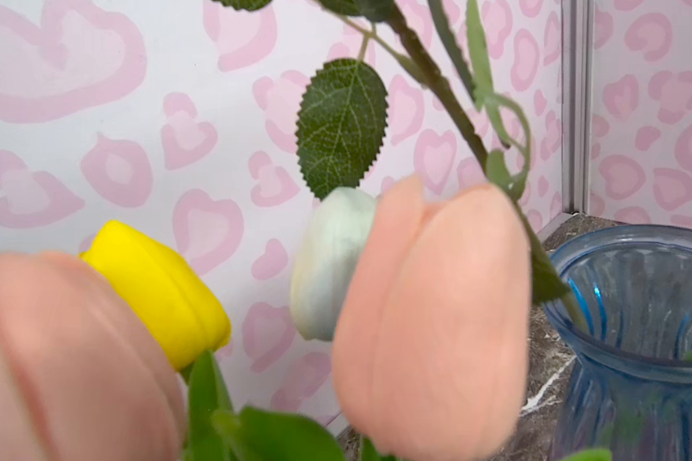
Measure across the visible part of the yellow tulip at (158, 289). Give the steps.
Actual size ≈ 4.2 cm
Opposite edges: (104, 225), (211, 351)
Size in pixels = √((211 − 104)² + (351 − 225)²) = 165 px
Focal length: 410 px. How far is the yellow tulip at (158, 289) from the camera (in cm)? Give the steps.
Depth = focal length × actual size ÷ size in pixels = 410 × 4.2 ÷ 165 = 10.4 cm
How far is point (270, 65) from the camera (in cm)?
34.1
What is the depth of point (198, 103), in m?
0.312
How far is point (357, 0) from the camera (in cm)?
9.8
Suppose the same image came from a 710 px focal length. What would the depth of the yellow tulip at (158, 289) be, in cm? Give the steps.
Depth = focal length × actual size ÷ size in pixels = 710 × 4.2 ÷ 165 = 18.1 cm
